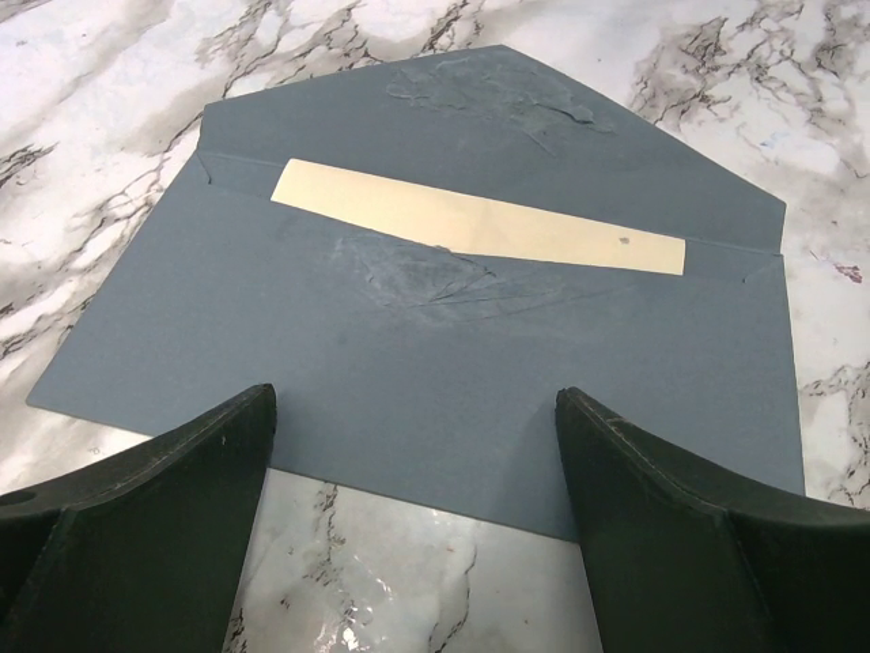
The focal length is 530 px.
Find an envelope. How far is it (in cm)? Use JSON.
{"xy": [418, 361], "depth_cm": 16.0}
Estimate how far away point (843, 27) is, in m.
0.251
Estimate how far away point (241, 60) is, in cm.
23.9
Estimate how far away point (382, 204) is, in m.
0.189
